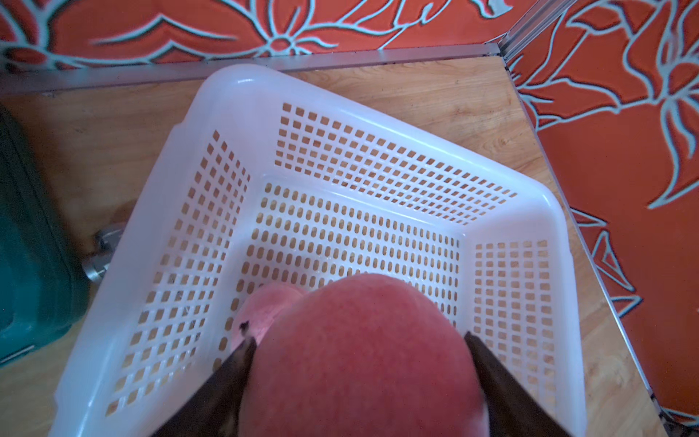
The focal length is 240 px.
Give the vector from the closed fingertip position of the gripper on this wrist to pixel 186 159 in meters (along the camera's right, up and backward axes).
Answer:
(-0.103, 0.080, -0.055)

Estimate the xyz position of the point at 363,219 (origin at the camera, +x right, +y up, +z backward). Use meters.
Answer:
(0.012, -0.009, -0.284)

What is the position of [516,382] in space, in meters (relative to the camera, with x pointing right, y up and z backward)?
(0.045, -0.044, -0.068)

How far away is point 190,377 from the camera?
197 millimetres

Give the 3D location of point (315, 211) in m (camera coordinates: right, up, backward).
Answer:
(-0.041, 0.001, -0.267)

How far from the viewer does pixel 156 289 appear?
14.3 cm

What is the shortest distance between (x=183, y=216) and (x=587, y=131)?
626 mm

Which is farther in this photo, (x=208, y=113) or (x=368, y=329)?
(x=208, y=113)

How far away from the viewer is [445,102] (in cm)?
37.9

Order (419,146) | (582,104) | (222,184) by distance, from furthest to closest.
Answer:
1. (582,104)
2. (419,146)
3. (222,184)

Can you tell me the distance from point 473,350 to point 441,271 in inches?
9.30

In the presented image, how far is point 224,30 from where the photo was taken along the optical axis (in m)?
0.264

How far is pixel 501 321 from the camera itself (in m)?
0.274

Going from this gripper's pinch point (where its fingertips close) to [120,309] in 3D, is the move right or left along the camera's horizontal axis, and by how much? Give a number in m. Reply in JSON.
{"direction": "left", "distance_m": 0.118}

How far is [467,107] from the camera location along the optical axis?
39.5 cm

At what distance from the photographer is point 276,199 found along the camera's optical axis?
258 mm

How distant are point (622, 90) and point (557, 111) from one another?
3.56 inches

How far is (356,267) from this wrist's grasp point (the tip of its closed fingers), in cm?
17.2

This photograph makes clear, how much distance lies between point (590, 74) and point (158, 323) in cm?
66.5

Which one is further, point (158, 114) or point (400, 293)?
point (158, 114)

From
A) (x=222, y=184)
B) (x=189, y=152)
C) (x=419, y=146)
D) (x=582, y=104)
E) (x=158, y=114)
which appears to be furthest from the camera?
(x=582, y=104)

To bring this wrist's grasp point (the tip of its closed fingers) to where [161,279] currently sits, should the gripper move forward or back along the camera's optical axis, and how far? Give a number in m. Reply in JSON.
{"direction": "forward", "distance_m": 0.054}

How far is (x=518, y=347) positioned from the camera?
25.3cm

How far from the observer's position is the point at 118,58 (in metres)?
0.246

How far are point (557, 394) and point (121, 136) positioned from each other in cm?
45.5

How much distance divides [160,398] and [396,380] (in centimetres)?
19.3

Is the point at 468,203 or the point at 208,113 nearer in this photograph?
the point at 208,113
